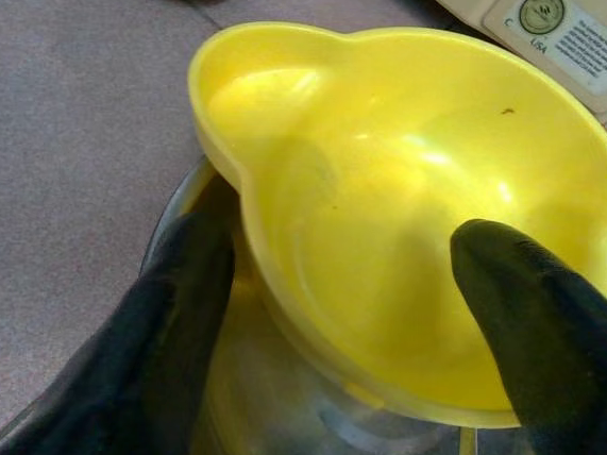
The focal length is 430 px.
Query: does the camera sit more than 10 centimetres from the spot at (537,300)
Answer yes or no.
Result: No
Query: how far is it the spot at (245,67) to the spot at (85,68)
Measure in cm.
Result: About 8.1 centimetres
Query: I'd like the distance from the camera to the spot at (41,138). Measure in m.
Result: About 0.149 metres
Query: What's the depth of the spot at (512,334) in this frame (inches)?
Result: About 3.1 inches
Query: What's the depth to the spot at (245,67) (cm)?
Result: About 12.1 centimetres
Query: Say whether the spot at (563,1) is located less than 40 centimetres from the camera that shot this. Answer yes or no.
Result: Yes
